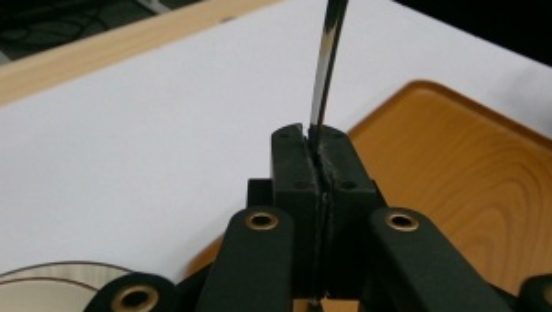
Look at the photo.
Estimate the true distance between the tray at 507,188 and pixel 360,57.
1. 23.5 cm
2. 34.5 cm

1

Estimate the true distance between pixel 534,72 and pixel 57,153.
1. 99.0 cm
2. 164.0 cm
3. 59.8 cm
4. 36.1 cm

3

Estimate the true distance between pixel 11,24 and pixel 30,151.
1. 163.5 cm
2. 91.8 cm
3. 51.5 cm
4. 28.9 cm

1

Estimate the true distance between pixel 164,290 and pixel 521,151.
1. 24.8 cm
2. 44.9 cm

2

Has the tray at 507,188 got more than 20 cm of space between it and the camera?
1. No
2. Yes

2

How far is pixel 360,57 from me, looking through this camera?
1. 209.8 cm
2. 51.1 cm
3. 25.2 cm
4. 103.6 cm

2

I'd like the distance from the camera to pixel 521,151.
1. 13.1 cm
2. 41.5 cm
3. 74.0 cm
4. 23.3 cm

2

